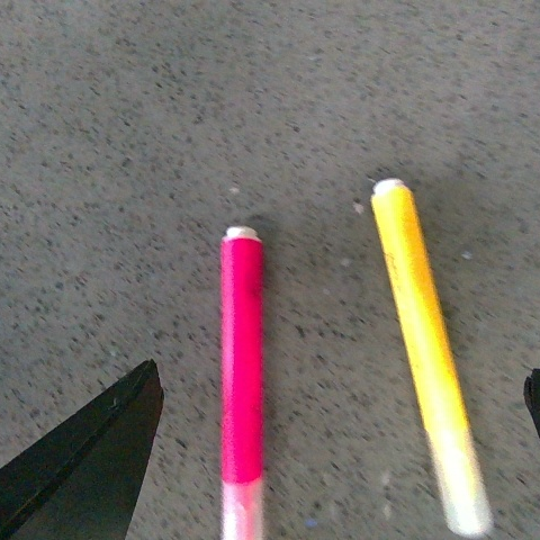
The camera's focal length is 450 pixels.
Suppose the picture is reflected across a vertical line. Would the yellow marker at 468,514 then sit to the right or left of the pink pen at 240,244?
Answer:
left
Which direction, left or right, would you tug the yellow marker at 468,514 to get it farther from the middle of the image?
Answer:
right
Trimming the image from the top edge downward, which of the pink pen at 240,244 or the yellow marker at 468,514 stays visible longer?
Answer:
the yellow marker
